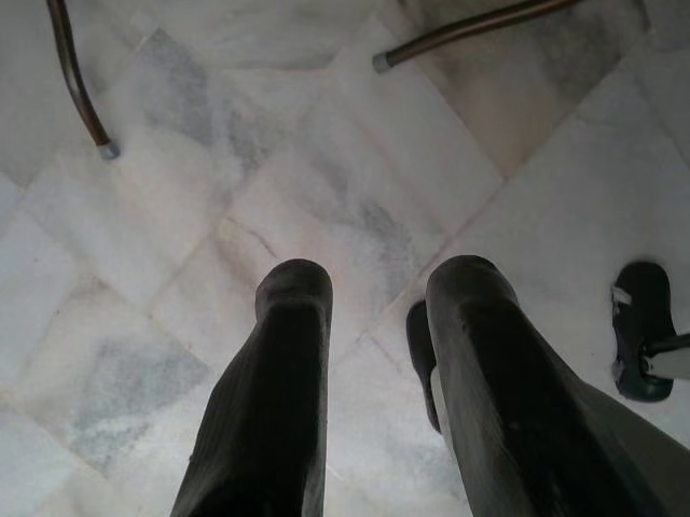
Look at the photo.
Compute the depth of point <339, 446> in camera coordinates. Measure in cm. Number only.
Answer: 63.0
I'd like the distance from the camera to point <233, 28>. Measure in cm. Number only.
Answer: 63.4
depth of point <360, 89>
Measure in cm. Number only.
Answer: 62.0
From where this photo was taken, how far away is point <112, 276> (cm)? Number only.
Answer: 65.3
